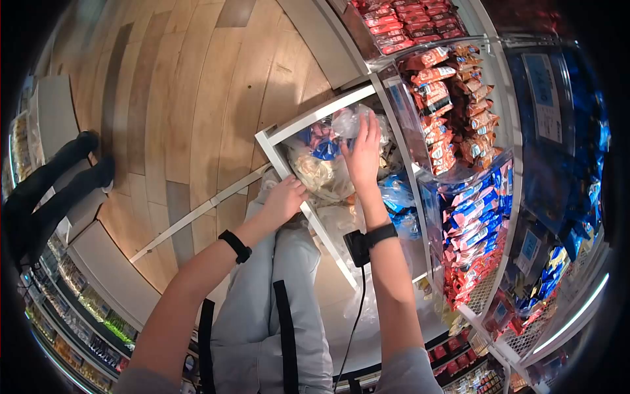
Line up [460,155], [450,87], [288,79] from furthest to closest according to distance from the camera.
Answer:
[288,79] → [460,155] → [450,87]

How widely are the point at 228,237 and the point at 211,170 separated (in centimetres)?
63.5

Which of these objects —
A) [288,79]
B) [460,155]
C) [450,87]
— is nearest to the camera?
[450,87]

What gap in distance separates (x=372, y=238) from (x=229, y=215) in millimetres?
785

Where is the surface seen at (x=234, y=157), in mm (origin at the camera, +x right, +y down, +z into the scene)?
(-332, -176, 832)

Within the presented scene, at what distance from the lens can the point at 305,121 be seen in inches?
16.39

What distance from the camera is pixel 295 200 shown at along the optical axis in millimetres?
440

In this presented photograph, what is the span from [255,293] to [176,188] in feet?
2.48

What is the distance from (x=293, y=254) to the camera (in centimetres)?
51.6

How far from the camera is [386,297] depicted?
0.908 ft

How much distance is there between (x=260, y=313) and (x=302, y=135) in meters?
0.45

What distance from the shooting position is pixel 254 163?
857 millimetres

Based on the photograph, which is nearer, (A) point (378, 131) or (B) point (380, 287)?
(B) point (380, 287)

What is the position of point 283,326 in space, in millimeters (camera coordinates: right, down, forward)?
(-60, 295, 396)

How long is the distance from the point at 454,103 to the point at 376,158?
199 mm

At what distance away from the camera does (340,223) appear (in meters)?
0.68

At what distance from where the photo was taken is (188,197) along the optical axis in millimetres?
892

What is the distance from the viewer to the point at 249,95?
2.407 feet

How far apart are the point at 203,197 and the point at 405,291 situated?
0.93 metres

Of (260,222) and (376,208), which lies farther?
(260,222)

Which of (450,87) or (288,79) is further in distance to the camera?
(288,79)

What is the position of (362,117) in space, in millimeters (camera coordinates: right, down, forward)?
(107, -164, 381)

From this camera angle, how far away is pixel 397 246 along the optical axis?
0.31 m
